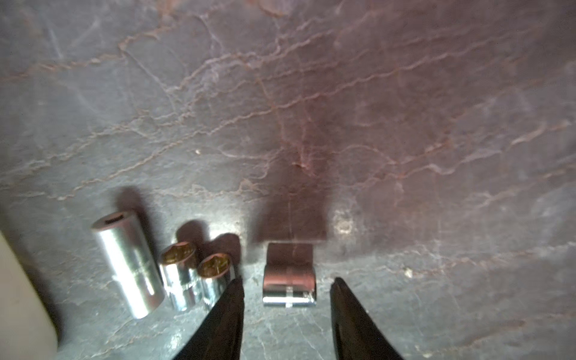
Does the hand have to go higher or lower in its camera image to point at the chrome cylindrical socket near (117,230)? up
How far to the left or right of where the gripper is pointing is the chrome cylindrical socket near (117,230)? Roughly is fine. left 7 cm
